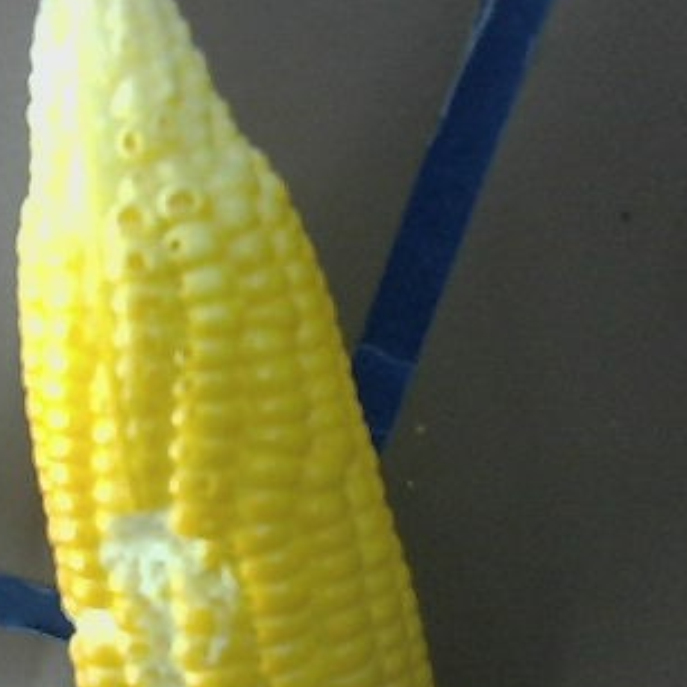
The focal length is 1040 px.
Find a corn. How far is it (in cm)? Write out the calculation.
Position in the image: (218, 591)
Endpoints: (39, 486), (360, 416)
Span in pixels = sqrt((360 - 39)^2 + (486 - 416)^2) = 329 px
True span ≈ 4.4 cm
Distance = focal length * true span / span in pixels = 1040 * 4.4 / 329 = 13.9 cm
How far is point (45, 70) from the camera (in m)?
0.130
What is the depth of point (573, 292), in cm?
16.7
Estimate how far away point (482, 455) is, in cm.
17.4
